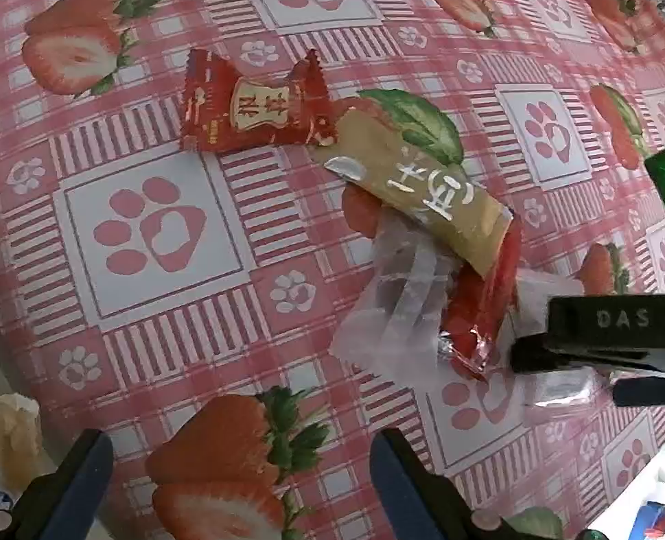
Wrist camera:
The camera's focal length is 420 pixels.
Estimate the distance from the camera to point <89, 239>. Round it.
16 cm

Point <132, 225> — depth? Round it.
16 cm

What's the depth of point <442, 513> in this frame? Round it.
8 cm

